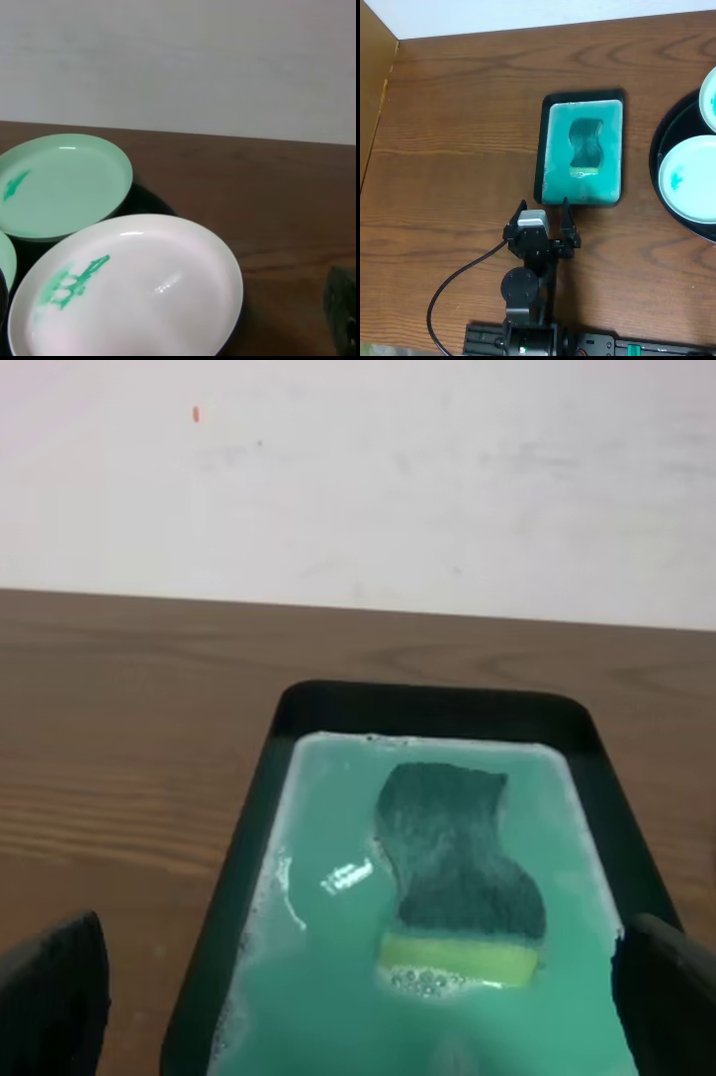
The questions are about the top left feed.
The white plate at column 128, row 291 — depth?
[a] 0.148 metres [b] 0.523 metres [c] 0.278 metres [d] 0.982 metres
c
From the jaws, how far left or right is the back mint plate at column 56, row 186?
[a] right 0.131 metres [b] left 0.131 metres
b
How far away along the pointing direction is the back mint plate at column 56, row 186 from the gripper fingertips?
[a] 0.456 metres [b] 0.720 metres [c] 0.288 metres [d] 0.183 metres
c
The gripper must shift which way to line up with the white plate at column 128, row 291, left or right?
[a] right [b] left
b
